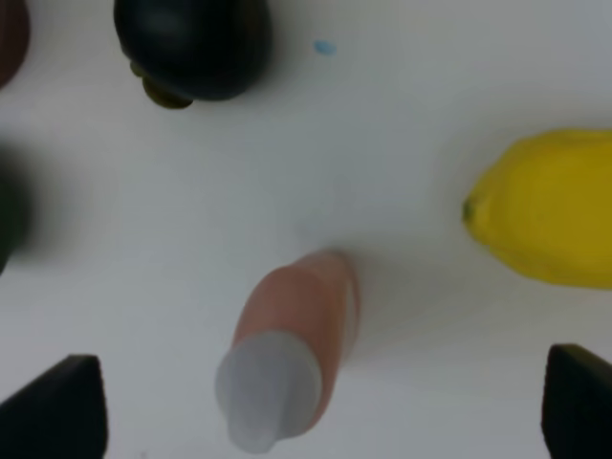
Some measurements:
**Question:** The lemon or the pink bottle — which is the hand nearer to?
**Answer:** The pink bottle.

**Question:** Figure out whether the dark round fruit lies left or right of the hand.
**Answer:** Left.

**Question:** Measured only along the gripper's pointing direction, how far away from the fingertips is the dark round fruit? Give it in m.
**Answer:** 0.121m.

